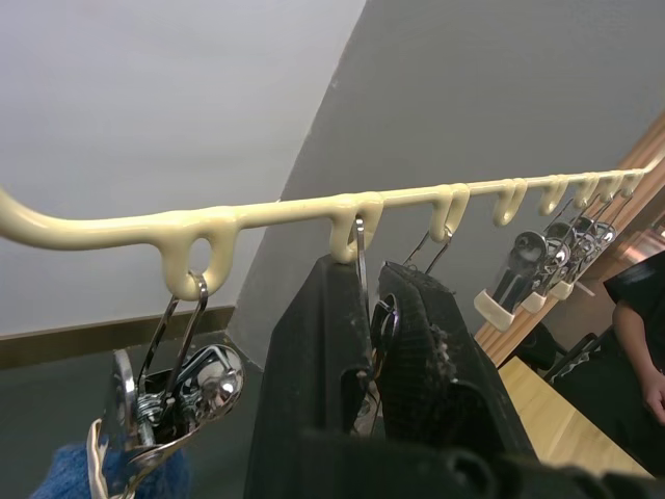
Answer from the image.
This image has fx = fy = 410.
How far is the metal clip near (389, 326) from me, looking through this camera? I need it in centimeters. 8.2
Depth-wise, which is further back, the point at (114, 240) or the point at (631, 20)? point at (631, 20)
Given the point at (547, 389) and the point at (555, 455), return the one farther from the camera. point at (547, 389)
